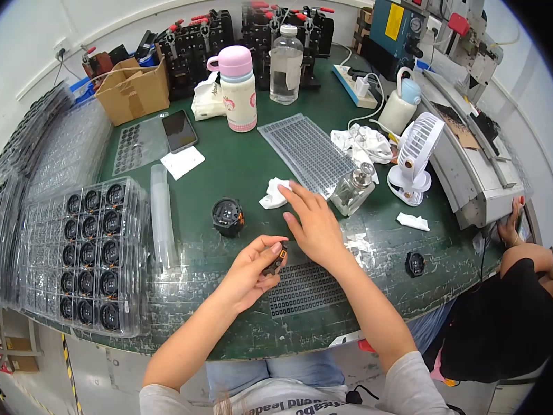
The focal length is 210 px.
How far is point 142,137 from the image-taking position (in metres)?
0.489

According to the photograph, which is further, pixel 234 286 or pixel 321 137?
pixel 321 137

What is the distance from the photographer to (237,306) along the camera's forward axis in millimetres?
279

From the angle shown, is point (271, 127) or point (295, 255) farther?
point (271, 127)

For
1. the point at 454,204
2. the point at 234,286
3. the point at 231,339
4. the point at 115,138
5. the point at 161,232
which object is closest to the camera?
the point at 234,286

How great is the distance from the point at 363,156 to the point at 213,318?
46.3 cm

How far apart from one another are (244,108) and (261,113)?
0.245 metres

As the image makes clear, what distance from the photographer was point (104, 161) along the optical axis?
44.7 cm

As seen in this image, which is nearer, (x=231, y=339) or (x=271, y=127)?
(x=231, y=339)

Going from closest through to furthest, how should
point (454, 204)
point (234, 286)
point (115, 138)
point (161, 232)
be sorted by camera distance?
point (234, 286) → point (161, 232) → point (454, 204) → point (115, 138)

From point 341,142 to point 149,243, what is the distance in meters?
0.494

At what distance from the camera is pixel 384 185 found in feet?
1.509

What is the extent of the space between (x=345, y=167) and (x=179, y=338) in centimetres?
46.7

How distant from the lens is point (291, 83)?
498 mm

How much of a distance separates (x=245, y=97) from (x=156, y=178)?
262mm

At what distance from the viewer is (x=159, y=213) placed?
14.47 inches

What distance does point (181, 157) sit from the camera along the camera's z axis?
45.6 centimetres

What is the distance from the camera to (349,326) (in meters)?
0.323

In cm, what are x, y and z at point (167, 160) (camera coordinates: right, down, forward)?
(-25.9, -11.7, 45.4)

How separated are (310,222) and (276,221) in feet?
0.284

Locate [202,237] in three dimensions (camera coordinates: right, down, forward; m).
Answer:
(-0.138, 0.056, 0.378)

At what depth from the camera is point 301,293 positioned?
344mm

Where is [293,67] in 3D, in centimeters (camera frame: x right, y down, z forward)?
(5.1, -35.2, 45.0)
